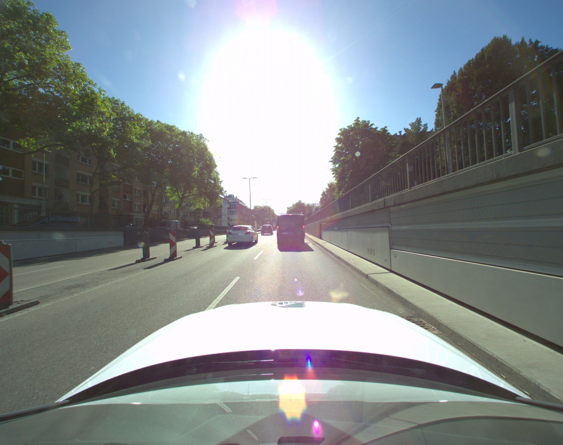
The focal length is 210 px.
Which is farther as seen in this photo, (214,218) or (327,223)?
(214,218)

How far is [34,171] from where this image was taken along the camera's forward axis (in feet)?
80.2

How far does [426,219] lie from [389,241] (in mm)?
1603

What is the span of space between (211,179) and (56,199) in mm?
20495

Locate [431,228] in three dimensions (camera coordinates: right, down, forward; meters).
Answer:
(2.83, 0.14, 4.07)

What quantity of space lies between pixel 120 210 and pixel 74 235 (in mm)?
24550

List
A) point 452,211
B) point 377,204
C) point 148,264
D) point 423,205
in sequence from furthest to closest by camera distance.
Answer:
point 148,264, point 377,204, point 423,205, point 452,211

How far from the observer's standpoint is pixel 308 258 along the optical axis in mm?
8949

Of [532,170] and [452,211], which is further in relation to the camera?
[452,211]

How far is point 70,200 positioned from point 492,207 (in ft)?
126

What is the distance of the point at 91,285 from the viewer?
533 cm

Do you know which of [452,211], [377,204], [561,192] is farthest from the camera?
[377,204]

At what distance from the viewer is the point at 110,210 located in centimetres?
3267

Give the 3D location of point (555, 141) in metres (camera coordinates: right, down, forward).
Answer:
(2.62, -0.76, 2.05)

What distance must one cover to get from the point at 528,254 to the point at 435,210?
5.16ft

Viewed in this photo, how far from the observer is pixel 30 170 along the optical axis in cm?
2271

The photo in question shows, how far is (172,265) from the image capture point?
7763mm

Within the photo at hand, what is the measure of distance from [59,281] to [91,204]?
31.8 m

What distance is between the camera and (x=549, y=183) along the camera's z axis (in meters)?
2.21

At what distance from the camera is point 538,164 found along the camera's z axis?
2199 millimetres

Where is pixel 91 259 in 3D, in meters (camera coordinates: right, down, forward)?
(-10.48, 2.01, 11.39)

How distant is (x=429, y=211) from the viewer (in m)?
4.11
